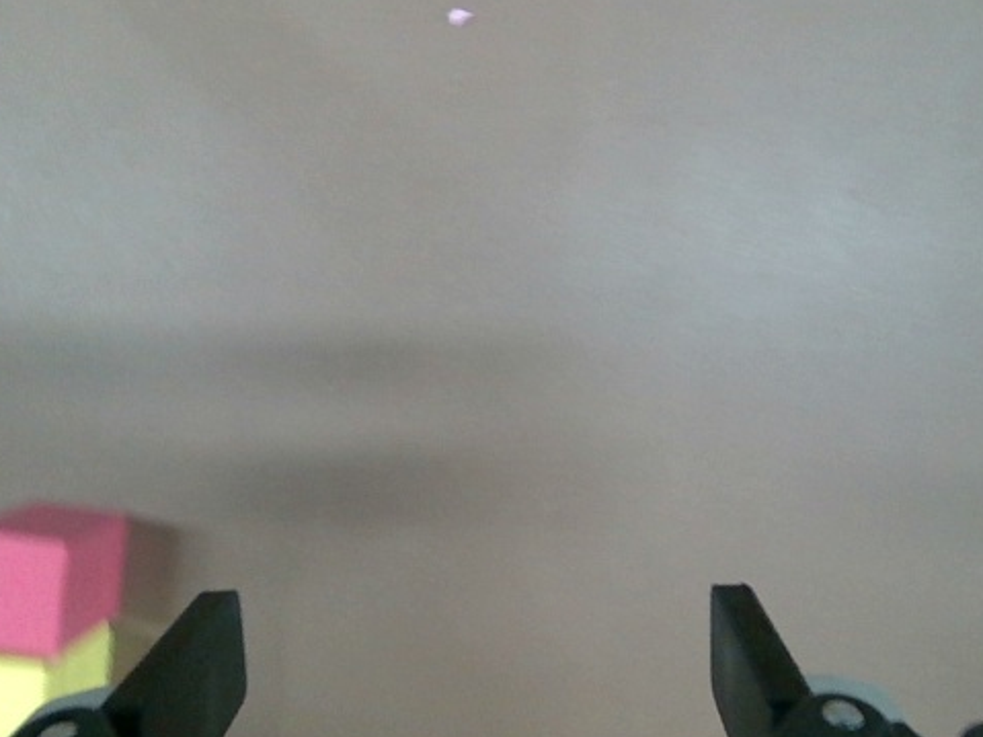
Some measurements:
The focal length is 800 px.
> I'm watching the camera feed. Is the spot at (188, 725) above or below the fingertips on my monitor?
below
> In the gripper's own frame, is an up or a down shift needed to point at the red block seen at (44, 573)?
down
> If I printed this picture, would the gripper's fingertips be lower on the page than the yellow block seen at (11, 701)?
no
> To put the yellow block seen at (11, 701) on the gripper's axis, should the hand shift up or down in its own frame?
down
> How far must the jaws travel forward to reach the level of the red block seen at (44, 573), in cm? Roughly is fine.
23
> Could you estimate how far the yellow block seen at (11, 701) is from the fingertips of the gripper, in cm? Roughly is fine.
37
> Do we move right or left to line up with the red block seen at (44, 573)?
left
